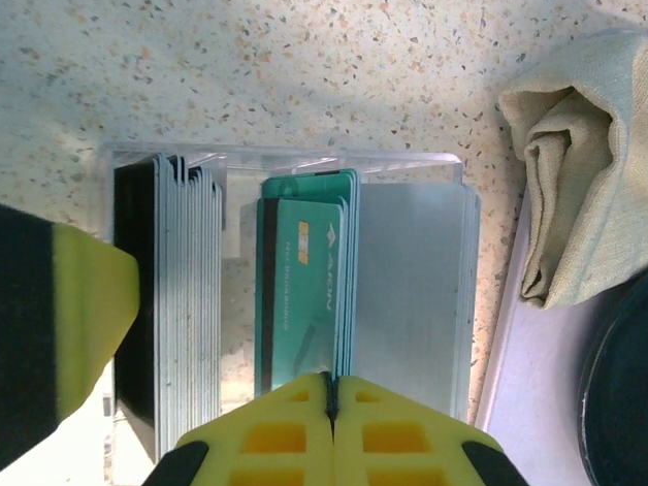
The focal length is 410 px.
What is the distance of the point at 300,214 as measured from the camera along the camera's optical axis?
0.369ft

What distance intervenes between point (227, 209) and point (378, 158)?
0.07m

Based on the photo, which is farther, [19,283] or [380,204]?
[380,204]

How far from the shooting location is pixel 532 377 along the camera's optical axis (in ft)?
0.65

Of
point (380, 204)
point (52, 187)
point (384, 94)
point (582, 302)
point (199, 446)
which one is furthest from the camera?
point (582, 302)

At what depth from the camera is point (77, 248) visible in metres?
0.07

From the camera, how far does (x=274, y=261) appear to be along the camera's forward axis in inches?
4.84

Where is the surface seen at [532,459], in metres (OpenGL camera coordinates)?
(0.106, -0.110, -0.201)

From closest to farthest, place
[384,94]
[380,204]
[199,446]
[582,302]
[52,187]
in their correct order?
[199,446]
[380,204]
[52,187]
[384,94]
[582,302]

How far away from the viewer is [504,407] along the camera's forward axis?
195 millimetres

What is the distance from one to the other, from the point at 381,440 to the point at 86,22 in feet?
0.56

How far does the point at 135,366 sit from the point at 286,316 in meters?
0.04

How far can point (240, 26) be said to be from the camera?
0.523 ft

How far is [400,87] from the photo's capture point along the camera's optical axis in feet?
0.57

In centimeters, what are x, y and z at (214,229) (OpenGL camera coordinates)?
(-3.0, 0.4, -11.1)

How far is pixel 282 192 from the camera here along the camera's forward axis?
0.399ft

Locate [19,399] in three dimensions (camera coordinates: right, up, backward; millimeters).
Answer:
(-49, -25, -65)

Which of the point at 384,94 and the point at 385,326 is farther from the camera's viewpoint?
the point at 384,94

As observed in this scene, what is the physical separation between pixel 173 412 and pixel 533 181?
15.6 centimetres

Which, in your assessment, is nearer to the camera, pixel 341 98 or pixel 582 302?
pixel 341 98

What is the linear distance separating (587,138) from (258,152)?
126 mm

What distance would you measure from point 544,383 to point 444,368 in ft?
0.40

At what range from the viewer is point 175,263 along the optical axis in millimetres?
107
